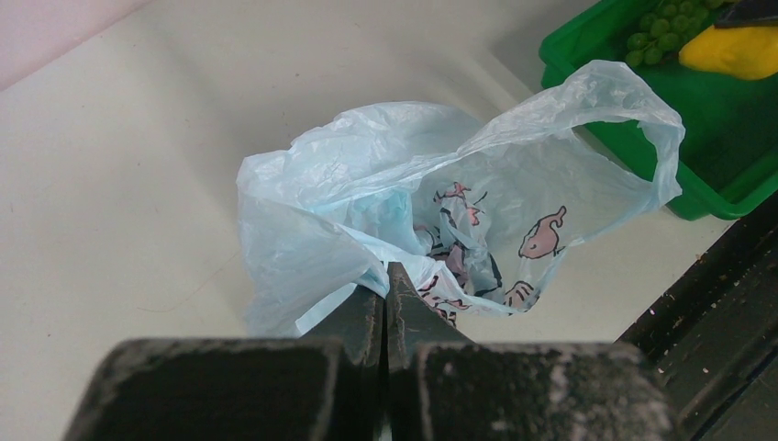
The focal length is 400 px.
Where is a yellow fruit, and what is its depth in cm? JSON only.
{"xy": [736, 50], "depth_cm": 36.4}
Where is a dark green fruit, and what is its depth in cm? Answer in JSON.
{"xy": [636, 54], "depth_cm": 44.5}
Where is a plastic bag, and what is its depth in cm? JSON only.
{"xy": [441, 193], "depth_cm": 38.4}
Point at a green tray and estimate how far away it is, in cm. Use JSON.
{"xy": [725, 106], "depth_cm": 43.8}
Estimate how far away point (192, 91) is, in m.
0.495
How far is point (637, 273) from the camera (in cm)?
38.8
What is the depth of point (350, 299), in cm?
10.5
